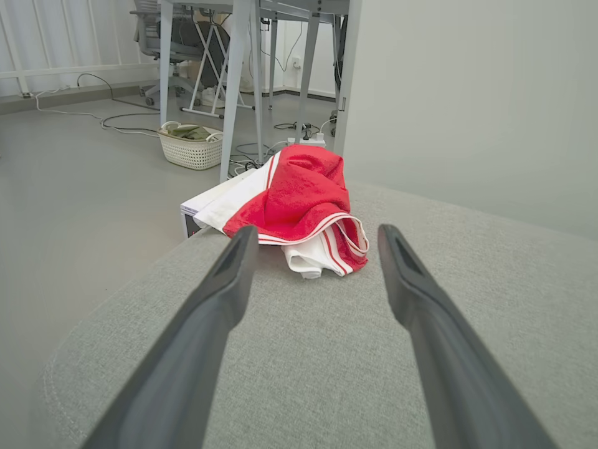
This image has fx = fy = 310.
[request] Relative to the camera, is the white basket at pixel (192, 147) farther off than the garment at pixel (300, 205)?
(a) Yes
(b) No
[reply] (a)
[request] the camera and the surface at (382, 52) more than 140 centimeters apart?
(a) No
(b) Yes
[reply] (a)
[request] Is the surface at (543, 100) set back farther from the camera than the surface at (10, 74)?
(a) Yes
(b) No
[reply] (b)
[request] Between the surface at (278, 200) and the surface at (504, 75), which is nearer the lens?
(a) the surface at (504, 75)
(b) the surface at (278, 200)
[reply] (b)
